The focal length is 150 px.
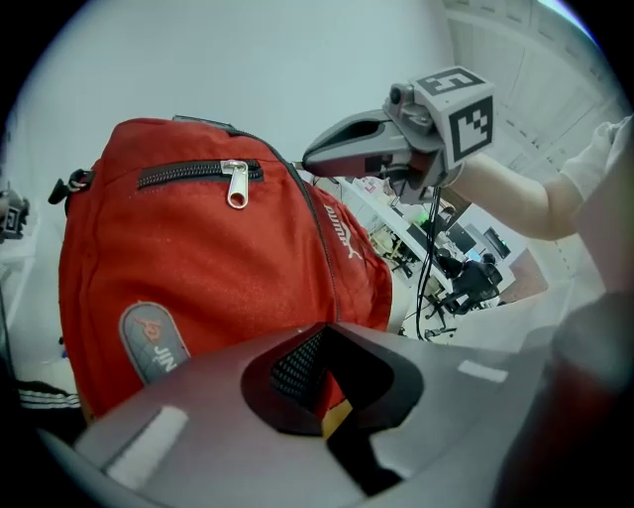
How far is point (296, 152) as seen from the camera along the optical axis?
0.827 meters

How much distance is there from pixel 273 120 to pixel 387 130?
79.8 centimetres

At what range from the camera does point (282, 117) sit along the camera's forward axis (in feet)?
1.996

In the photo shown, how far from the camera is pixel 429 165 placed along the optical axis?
104 mm

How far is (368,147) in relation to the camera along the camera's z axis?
0.112m

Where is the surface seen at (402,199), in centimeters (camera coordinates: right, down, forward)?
(11.2, -7.1, 17.8)

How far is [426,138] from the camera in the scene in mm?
93

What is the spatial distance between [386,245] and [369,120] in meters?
2.301

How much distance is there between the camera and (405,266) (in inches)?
90.31

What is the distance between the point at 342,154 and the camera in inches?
4.77

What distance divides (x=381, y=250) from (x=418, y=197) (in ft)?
7.348

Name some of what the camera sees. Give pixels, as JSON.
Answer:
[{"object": "backpack", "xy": [197, 267]}]

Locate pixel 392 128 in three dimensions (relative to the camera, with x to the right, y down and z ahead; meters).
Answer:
(0.070, -0.118, 0.109)

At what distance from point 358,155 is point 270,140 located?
0.823m

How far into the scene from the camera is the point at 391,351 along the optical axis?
65 mm

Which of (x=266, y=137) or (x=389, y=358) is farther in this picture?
(x=266, y=137)
